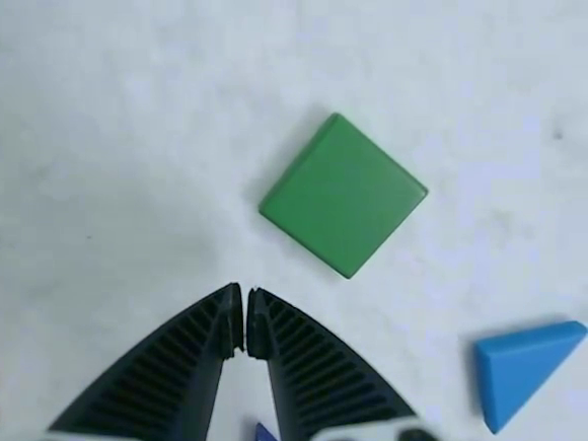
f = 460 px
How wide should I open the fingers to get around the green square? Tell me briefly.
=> Roughly 3.6 cm.
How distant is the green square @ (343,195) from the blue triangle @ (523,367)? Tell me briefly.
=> About 8.7 cm apart.
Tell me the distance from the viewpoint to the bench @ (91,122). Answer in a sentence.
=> It's roughly 13.9 cm from the lens.
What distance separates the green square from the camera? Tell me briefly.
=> 13.5 cm.
